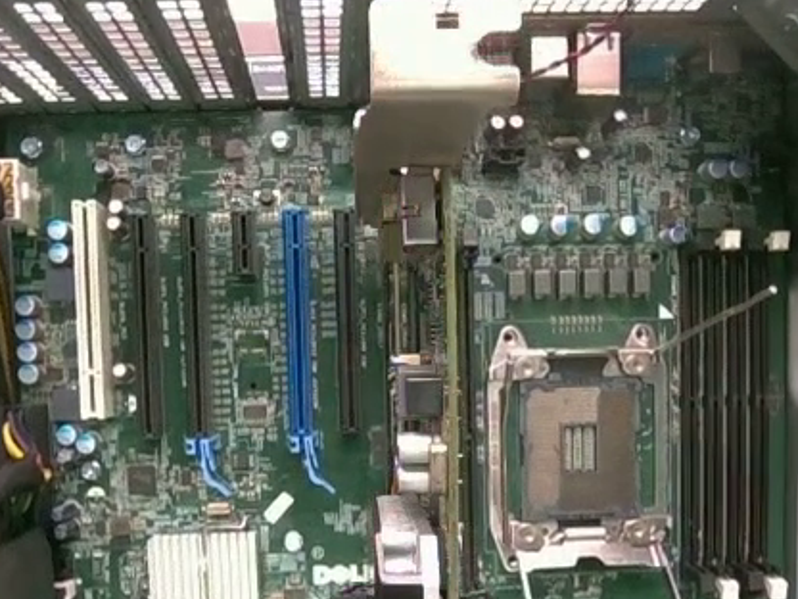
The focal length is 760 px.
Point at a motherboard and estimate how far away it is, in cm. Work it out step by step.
Position in the image: (231, 352)
Opposite edges: (22, 381), (783, 374)
Size in the image = sqrt((783 - 22)^2 + (381 - 374)^2) = 761 px
Actual size ≈ 31.5 cm
Depth = focal length * actual size / size in the image = 760 * 31.5 / 761 = 31.5 cm
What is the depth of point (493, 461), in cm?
31.5
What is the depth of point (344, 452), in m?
0.31
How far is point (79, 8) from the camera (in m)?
0.21
